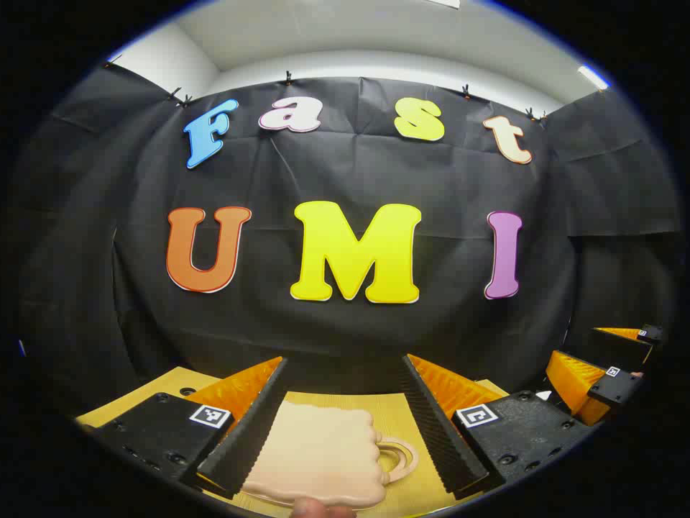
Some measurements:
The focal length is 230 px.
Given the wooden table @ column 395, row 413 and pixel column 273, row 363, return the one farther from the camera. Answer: wooden table @ column 395, row 413
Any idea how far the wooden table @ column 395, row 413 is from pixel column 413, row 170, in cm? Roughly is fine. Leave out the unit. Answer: 80
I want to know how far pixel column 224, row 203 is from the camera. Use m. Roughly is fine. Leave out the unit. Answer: 0.63
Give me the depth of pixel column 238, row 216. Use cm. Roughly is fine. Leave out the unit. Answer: 62
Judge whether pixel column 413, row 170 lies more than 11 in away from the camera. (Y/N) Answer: Y
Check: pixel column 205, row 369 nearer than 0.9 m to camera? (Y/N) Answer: Y
